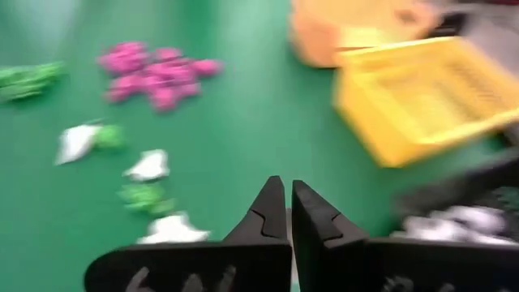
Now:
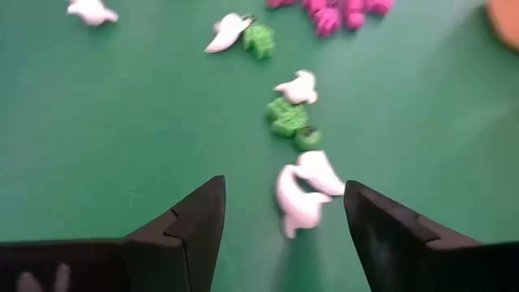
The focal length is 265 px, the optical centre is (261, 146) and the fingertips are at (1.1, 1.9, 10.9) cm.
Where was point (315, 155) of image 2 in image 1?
[169, 220]
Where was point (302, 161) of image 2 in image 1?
[159, 229]
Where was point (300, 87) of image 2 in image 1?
[148, 167]
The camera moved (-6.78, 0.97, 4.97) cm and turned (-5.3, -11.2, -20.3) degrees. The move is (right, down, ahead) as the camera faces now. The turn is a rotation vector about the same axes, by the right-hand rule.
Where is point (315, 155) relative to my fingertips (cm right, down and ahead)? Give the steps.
Match in image 1: (169, 220)
Lens distortion: small
Without the rotation = (169, 220) rotated by (5.3, 11.2, 20.3) degrees = (210, 166)
Parallax in x = 210 - 315 = -105 px
Pixels from centre = 210 - 261 = -51 px
Depth = (focal length · move right - pixels from centre · move ahead) / parallax = (265 · (-6.78) - (-51) · 4.97) / (-105) = (-1796.7 - (-253.47)) / (-105) = -1543.23 / (-105) = 14.7 cm
Right of the camera = (x - centre x) · depth / focal length = (315 - 261) · 14.7 / 265 = 3.0 cm
Down from the camera = (y - centre y) · depth / focal length = (155 - 146) · 14.7 / 265 = 0.5 cm
Offset = (right, down, depth) - fingertips = (3.0, 0.5, 14.7) - (1.1, 1.9, 10.9) = (1.9, -1.4, 3.8) cm
Between the fingers? no
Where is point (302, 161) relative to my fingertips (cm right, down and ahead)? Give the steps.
Match in image 1: (159, 229)
Lens distortion: small
Without the rotation = (159, 229) rotated by (5.3, 11.2, 20.3) degrees = (199, 171)
Parallax in x = 199 - 302 = -103 px
Pixels from centre = 199 - 261 = -62 px
Depth = (focal length · move right - pixels from centre · move ahead) / parallax = (265 · (-6.78) - (-62) · 4.97) / (-103) = (-1796.7 - (-308.14)) / (-103) = -1488.56 / (-103) = 14.5 cm
Right of the camera = (x - centre x) · depth / focal length = (302 - 261) · 14.5 / 265 = 2.2 cm
Down from the camera = (y - centre y) · depth / focal length = (161 - 146) · 14.5 / 265 = 0.8 cm
Offset = (right, down, depth) - fingertips = (2.2, 0.8, 14.5) - (1.1, 1.9, 10.9) = (1.1, -1.1, 3.6) cm
Between the fingers? no
